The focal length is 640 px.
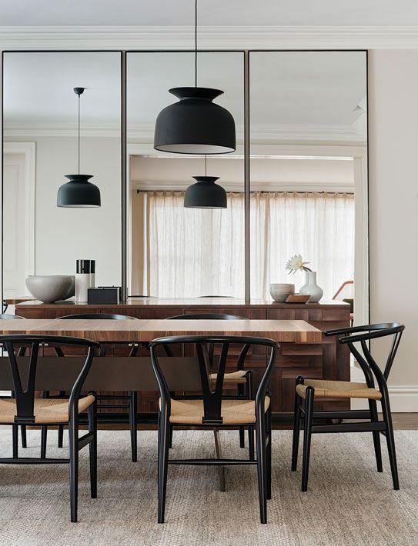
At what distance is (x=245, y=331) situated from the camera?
9.51ft

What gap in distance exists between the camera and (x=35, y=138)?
471 cm

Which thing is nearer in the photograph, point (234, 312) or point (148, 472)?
point (148, 472)

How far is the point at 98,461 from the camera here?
3.45 metres

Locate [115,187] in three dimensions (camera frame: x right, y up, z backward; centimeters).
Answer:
(-69, 63, -470)

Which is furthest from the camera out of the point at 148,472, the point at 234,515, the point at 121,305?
the point at 121,305

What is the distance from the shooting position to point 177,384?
2.99m

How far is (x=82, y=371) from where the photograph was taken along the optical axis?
2.60 m

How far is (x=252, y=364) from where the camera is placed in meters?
4.31

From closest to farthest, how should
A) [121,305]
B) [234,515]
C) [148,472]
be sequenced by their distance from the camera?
[234,515] < [148,472] < [121,305]

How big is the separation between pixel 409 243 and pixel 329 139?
971mm

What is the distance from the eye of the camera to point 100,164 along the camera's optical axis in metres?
4.70

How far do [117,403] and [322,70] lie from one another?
9.26ft

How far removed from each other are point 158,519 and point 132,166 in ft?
9.05

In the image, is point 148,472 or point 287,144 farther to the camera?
point 287,144

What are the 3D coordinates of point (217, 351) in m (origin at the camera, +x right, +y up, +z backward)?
(0.06, -0.54, -4.36)

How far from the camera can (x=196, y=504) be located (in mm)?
2816

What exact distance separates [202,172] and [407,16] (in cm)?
179

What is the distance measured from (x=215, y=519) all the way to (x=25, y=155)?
315 centimetres

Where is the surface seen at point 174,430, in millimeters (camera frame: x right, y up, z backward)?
(-223, -1012, -4109)

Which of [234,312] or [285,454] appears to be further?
[234,312]

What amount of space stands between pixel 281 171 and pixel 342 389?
2.02m

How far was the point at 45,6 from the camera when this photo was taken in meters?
4.29
